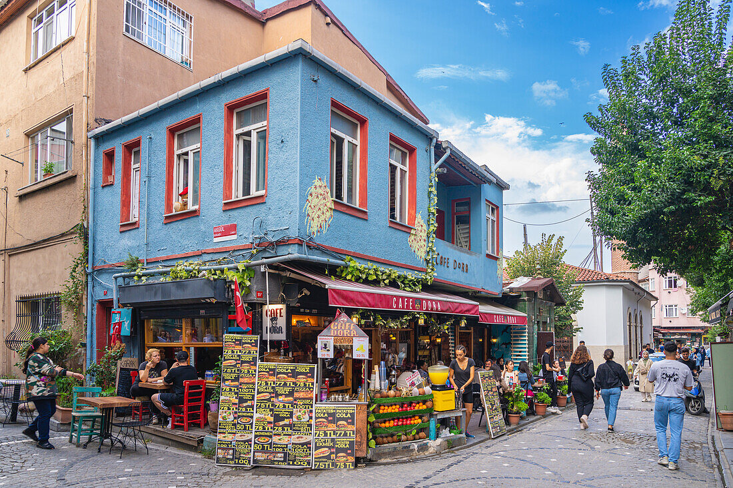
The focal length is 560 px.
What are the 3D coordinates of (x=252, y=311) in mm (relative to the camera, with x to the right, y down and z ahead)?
(-1913, 1127, 9445)

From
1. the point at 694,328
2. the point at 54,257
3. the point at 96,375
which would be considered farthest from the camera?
the point at 694,328

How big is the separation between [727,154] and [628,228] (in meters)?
3.03

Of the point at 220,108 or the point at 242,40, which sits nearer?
the point at 220,108

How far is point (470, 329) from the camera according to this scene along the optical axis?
16.8 m

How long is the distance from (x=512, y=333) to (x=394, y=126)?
9483 millimetres

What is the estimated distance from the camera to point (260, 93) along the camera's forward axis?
9.81 metres

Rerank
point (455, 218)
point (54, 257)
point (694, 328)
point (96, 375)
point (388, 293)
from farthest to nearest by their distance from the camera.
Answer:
point (694, 328) → point (455, 218) → point (54, 257) → point (96, 375) → point (388, 293)

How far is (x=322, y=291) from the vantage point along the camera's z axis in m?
10.4

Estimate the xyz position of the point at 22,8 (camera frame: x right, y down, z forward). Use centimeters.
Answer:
(-957, -655, 1571)

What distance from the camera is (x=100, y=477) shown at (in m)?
7.45

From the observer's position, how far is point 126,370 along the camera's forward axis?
444 inches

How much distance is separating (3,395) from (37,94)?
25.9 feet

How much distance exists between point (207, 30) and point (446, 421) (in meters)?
12.6

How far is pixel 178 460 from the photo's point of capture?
8461mm

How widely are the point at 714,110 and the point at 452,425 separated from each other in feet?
37.2

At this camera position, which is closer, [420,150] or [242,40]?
[420,150]

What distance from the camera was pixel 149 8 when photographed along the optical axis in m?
14.5

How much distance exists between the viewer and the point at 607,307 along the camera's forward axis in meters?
28.7

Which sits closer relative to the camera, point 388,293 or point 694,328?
point 388,293

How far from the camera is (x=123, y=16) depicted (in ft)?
44.7

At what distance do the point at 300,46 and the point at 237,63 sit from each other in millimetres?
8425

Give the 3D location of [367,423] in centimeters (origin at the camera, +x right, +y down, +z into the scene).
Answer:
(1, 270, 845)
